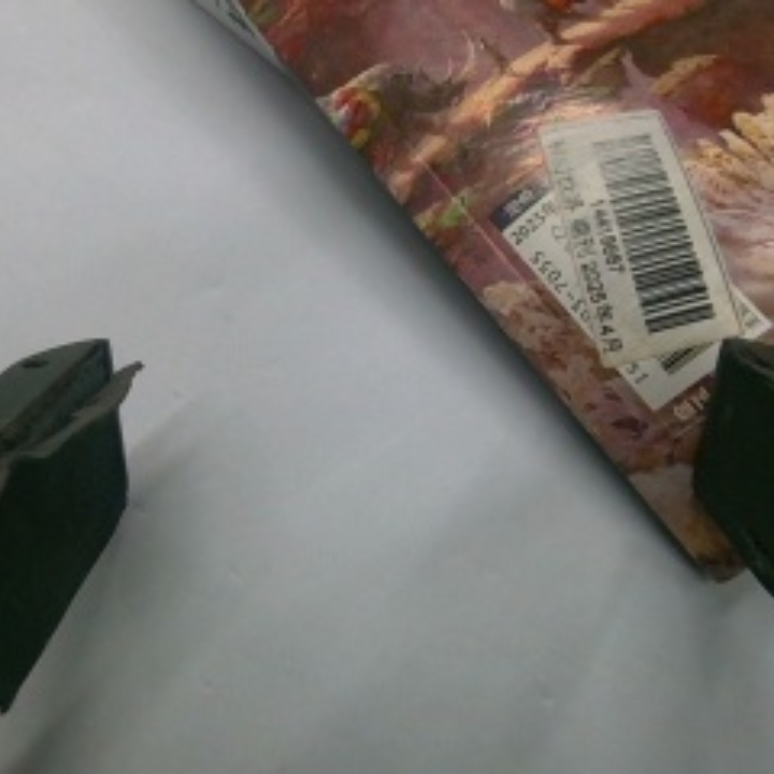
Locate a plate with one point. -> Not visible
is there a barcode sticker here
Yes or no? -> Yes
